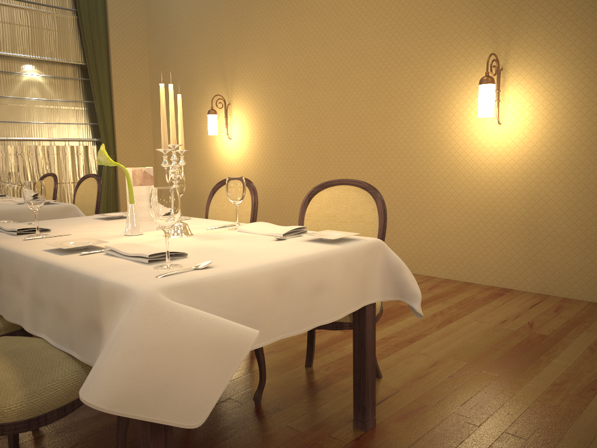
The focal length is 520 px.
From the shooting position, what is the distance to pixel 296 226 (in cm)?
208

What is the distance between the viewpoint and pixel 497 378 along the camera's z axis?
8.05 ft

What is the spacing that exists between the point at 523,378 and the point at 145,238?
1846mm

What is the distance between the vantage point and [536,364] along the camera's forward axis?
2.61 meters

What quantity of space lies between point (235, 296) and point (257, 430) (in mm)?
864

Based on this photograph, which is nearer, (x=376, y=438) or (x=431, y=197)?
(x=376, y=438)

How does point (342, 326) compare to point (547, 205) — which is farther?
point (547, 205)

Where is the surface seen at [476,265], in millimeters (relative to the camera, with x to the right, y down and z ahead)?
(1456, 337, 4240)

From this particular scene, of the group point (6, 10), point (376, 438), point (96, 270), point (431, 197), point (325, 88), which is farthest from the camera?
point (6, 10)

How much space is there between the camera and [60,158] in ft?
21.7

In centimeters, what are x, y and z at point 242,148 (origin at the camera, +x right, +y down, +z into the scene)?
(-65, -88, 605)

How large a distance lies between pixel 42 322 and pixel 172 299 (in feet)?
2.14

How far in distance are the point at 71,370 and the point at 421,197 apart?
3558 millimetres

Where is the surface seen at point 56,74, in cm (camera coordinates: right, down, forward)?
(-306, -188, 654)

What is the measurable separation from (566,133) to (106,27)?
574cm

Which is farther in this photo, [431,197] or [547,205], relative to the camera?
[431,197]

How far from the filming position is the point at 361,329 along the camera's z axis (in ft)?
6.44

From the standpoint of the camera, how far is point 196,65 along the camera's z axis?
6.48 m

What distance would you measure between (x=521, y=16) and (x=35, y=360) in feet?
12.6

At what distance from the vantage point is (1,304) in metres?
1.92

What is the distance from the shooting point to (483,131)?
4.08 m

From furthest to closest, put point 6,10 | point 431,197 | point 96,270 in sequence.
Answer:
point 6,10 → point 431,197 → point 96,270

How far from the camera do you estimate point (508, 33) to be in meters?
3.87
